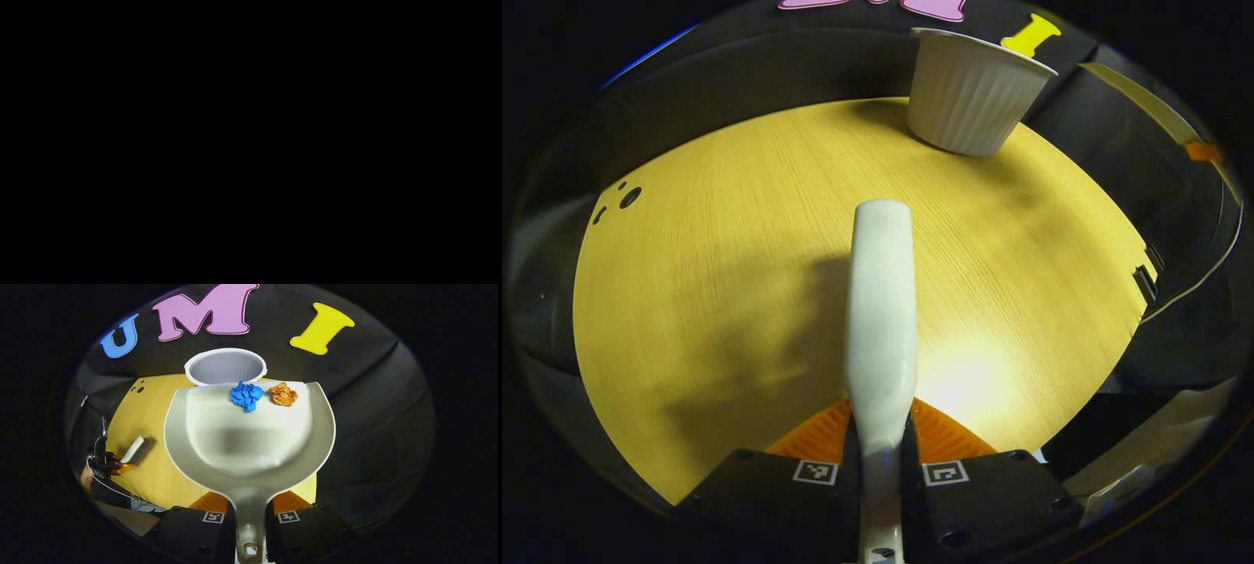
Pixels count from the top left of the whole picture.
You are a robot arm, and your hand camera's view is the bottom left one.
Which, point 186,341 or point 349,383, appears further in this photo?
point 349,383

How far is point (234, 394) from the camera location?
0.17 metres

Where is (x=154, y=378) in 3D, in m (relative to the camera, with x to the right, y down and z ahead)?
(-0.640, -0.368, 0.589)

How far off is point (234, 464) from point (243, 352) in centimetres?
40.1

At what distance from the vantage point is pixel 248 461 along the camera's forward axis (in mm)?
148

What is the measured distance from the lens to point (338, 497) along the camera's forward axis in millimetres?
524

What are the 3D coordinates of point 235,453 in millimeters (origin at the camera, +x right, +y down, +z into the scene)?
(-18, 37, 154)

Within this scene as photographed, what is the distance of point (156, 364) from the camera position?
17.66 inches

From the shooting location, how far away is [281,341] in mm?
343

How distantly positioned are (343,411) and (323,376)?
0.798ft

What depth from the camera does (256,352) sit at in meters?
0.41

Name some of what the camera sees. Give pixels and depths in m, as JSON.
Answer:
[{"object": "crumpled orange paper ball", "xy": [283, 394], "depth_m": 0.161}, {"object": "crumpled blue paper ball", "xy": [247, 395], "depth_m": 0.164}, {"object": "white ribbed plastic garbage bin", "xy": [225, 367], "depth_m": 0.412}, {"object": "pale grey plastic dustpan", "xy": [249, 447], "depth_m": 0.155}]

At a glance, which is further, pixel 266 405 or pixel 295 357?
pixel 295 357

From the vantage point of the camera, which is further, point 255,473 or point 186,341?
point 186,341

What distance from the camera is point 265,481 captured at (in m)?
0.12

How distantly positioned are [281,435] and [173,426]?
0.468ft

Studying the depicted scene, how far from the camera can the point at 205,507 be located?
7.8 cm

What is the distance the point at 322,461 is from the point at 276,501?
6.1 centimetres
